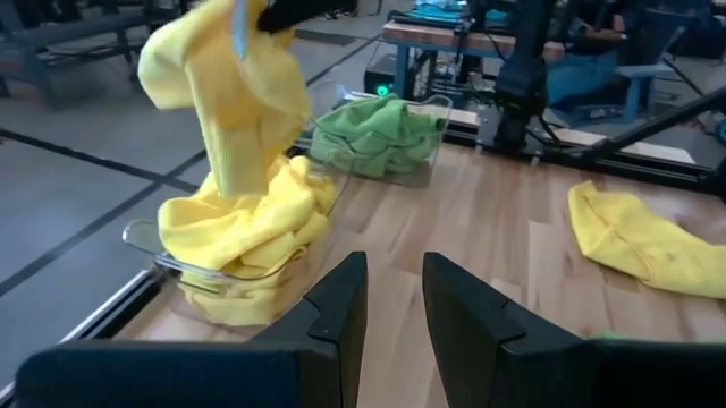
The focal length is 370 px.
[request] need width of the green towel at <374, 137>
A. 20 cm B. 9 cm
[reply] A
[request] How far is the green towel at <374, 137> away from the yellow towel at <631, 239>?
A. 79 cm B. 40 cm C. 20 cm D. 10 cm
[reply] B
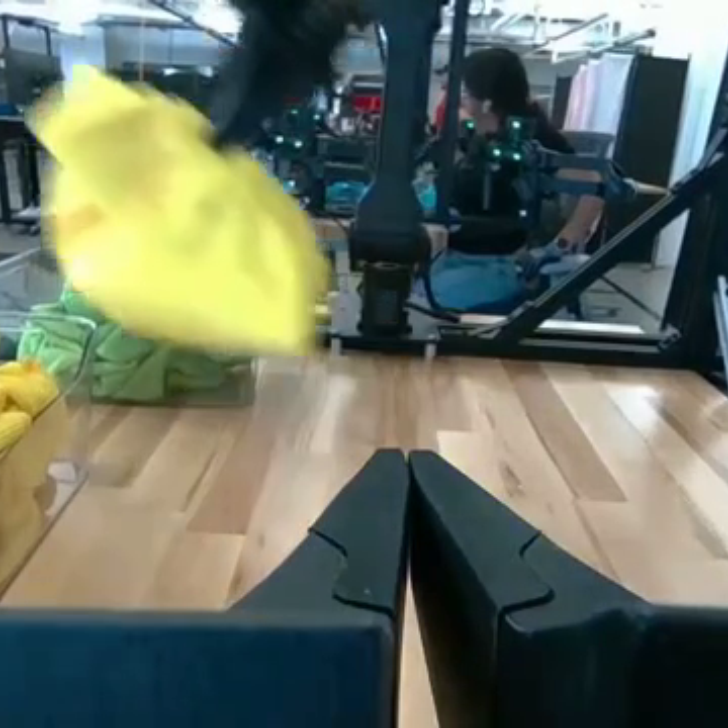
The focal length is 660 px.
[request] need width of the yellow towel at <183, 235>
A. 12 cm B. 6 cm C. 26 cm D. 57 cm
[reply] A
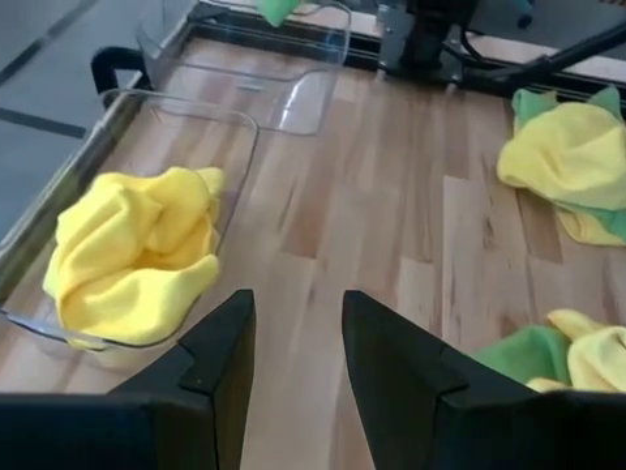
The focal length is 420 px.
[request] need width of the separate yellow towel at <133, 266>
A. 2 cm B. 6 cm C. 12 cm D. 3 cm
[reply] C
